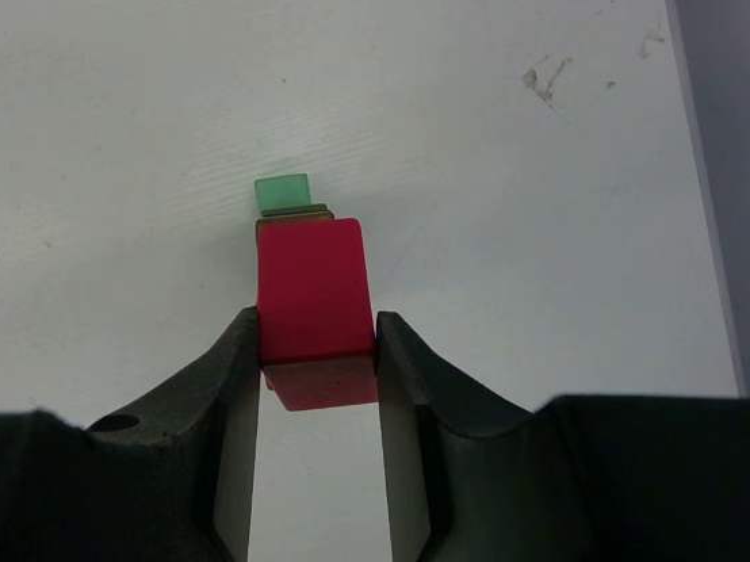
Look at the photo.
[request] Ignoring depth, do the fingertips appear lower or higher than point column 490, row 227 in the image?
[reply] lower
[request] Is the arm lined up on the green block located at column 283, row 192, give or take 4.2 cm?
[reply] no
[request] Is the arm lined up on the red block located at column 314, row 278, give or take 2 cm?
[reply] yes
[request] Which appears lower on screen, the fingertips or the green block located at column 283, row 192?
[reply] the fingertips
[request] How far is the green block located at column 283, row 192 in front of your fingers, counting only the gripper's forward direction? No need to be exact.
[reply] 0.13 m
